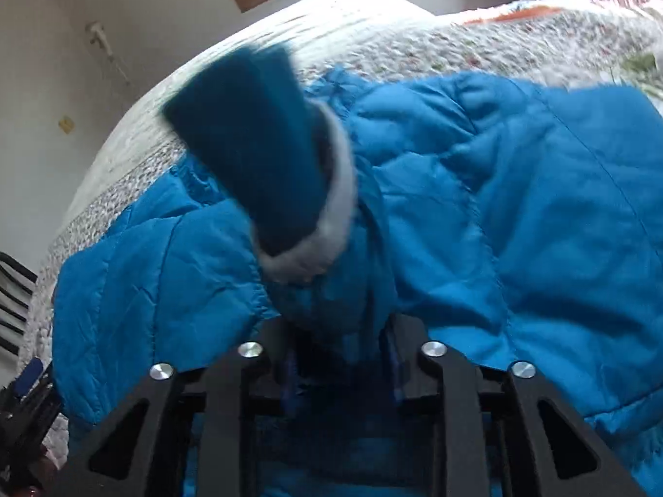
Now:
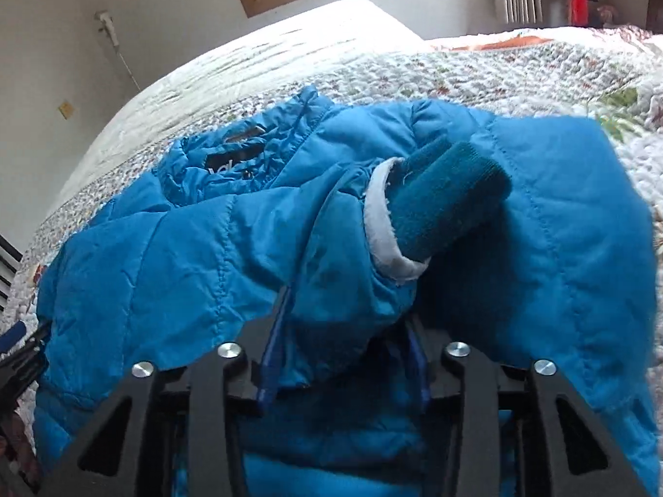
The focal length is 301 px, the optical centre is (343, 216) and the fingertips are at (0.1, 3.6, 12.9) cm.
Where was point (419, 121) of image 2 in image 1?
[465, 93]
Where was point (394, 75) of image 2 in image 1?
[420, 51]
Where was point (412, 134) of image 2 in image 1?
[460, 107]
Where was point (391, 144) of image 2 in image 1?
[442, 118]
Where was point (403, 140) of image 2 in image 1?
[453, 113]
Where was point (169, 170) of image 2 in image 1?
[191, 168]
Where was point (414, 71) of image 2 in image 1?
[440, 45]
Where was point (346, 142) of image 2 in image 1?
[391, 119]
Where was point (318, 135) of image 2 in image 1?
[357, 115]
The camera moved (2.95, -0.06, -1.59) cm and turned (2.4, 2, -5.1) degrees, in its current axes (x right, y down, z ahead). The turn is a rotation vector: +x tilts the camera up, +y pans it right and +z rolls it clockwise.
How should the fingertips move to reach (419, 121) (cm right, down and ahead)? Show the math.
In image 1: (465, 93)
Lens distortion: too large to triangulate
Depth ≈ 20.4 cm
Right of the camera ≈ 5.5 cm
Down from the camera ≈ -6.9 cm
Offset = (right, down, depth) - fingertips = (5.5, -6.9, 20.4) - (0.1, 3.6, 12.9) = (5.4, -10.5, 7.5) cm
Would closing now pinch that exact spot? no
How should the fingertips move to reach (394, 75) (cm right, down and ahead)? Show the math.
In image 1: (420, 51)
Lens distortion: too large to triangulate
Depth ≈ 30.1 cm
Right of the camera ≈ 5.7 cm
Down from the camera ≈ -15.5 cm
Offset = (right, down, depth) - fingertips = (5.7, -15.5, 30.1) - (0.1, 3.6, 12.9) = (5.6, -19.1, 17.2) cm
Would closing now pinch that exact spot? no
